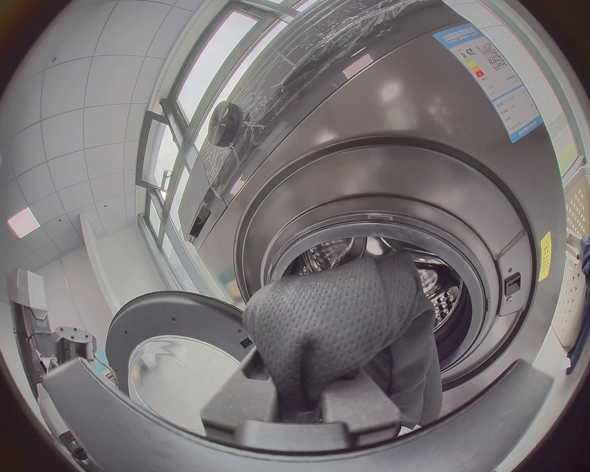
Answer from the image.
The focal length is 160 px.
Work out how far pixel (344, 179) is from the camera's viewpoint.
14 centimetres
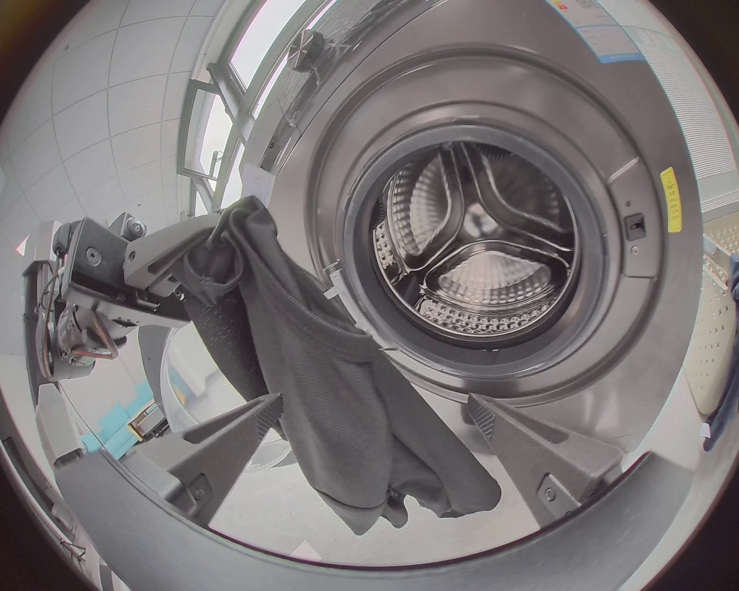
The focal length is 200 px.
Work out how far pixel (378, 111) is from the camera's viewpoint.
16 centimetres
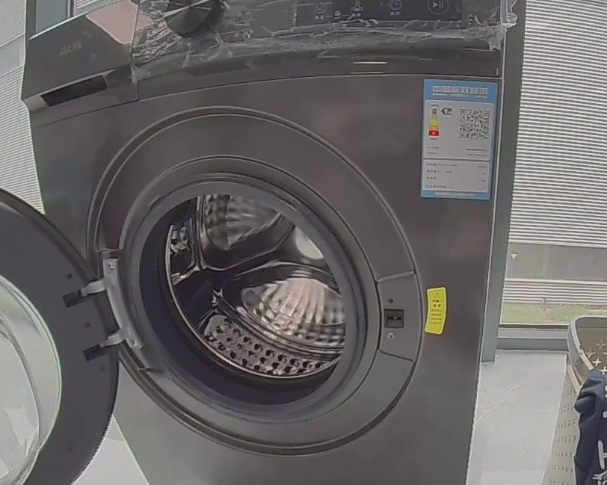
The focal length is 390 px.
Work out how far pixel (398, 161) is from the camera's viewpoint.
36 centimetres
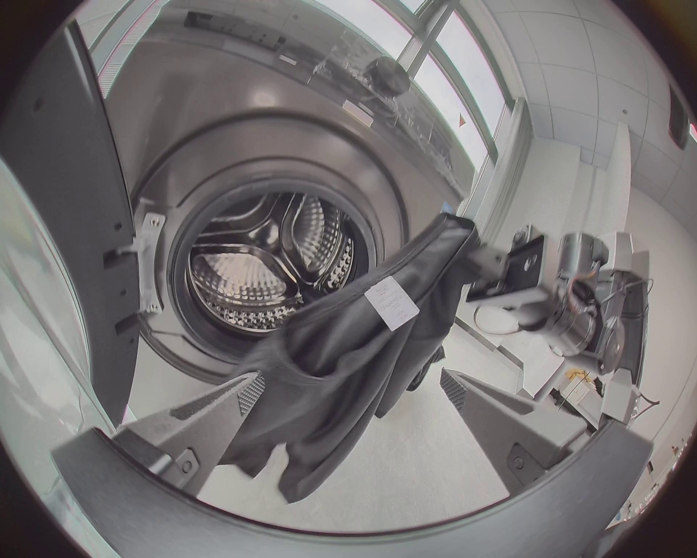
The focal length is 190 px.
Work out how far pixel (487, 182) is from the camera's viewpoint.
159 centimetres
